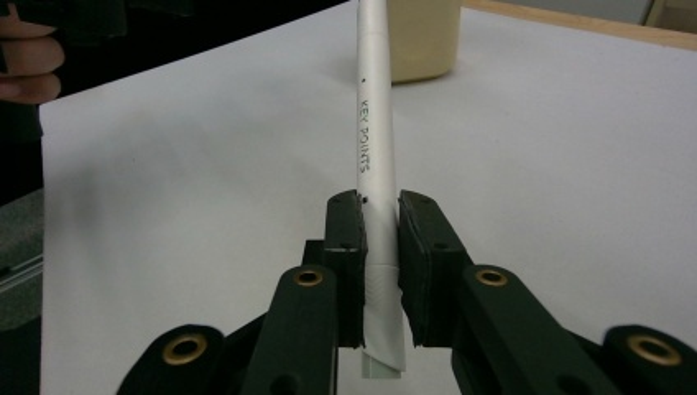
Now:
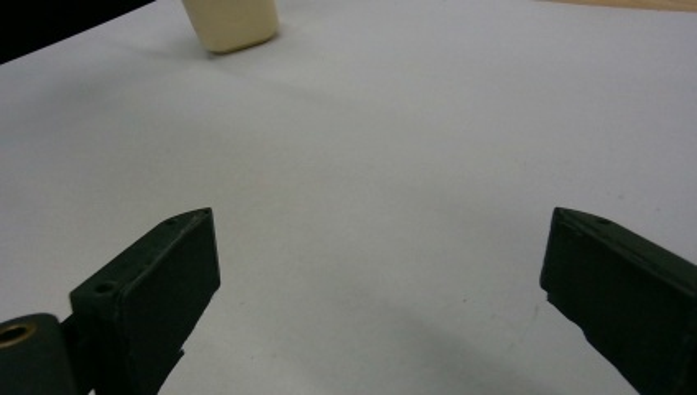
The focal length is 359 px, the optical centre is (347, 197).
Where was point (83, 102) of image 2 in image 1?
[245, 113]
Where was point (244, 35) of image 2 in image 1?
[416, 69]
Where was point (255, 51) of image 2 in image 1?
[424, 88]
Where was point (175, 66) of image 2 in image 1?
[336, 89]
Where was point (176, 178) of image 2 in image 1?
hidden
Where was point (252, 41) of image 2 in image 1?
[422, 76]
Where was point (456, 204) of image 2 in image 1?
out of view
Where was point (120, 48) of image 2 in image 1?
[284, 58]
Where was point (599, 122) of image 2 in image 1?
out of view
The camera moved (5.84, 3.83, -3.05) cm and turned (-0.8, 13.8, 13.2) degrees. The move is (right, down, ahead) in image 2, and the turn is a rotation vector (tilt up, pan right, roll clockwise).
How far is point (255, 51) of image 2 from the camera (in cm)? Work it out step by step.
In image 1: (424, 88)
Lens distortion: small
Corrected for the turn = (424, 88) rotated by (0.8, -13.8, -13.2) degrees = (310, 79)
Shift in x = 310 − 255 = 55 px
Pixels from centre = 310 − 347 = -37 px
Depth = (focal length × move right − pixels from centre × move ahead) ÷ shift = (359 × 5.84 − (-37) × (-3.05)) ÷ 55 = (2096.56 − 112.85) ÷ 55 = 1983.71 ÷ 55 = 36.1 cm
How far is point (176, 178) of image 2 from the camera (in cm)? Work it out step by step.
In image 1: hidden, so can't triangulate
Estimated depth ≈ 23.1 cm
